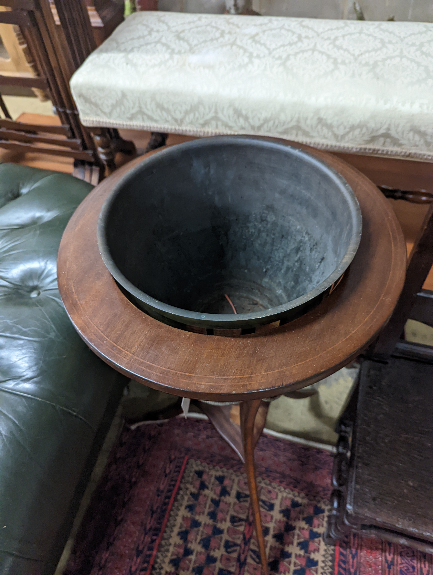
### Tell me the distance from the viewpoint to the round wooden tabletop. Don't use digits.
Seventeen inches.

